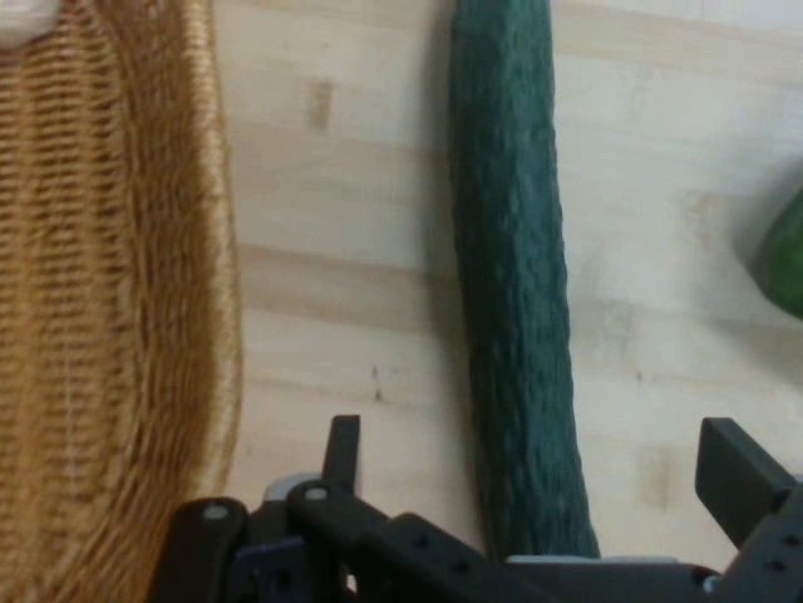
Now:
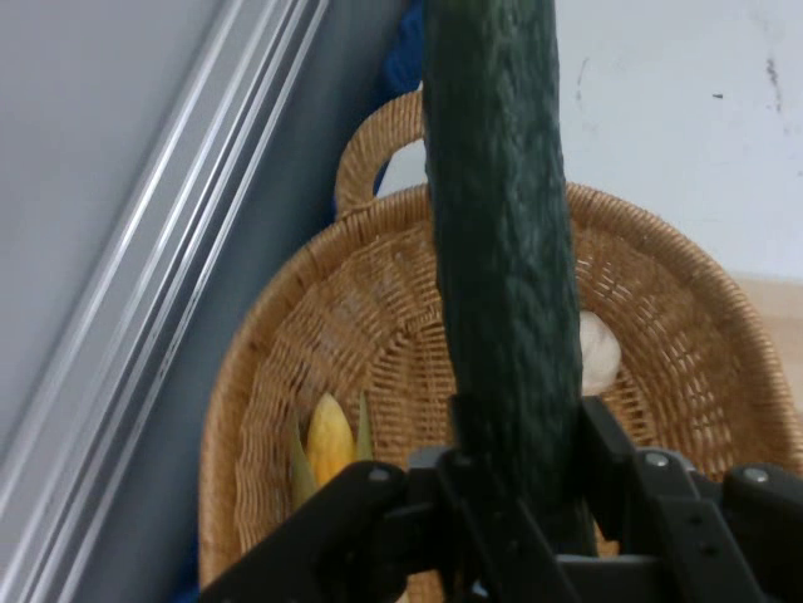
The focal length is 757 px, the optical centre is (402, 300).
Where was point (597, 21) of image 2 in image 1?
out of view
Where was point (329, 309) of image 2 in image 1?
out of view
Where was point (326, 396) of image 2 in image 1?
out of view
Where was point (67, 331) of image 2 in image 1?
out of view
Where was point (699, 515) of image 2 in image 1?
on the gripper
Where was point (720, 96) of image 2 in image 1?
out of view
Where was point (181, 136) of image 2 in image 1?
out of view
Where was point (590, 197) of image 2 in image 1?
out of view
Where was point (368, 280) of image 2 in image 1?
out of view
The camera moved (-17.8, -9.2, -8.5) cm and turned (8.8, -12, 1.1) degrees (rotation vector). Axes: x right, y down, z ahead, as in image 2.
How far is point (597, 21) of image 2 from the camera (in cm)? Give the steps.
Match in image 1: out of view, so can't triangulate
Estimated depth: about 49.5 cm
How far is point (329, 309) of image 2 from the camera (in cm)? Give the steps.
Match in image 1: out of view, so can't triangulate
Estimated depth: about 42.9 cm
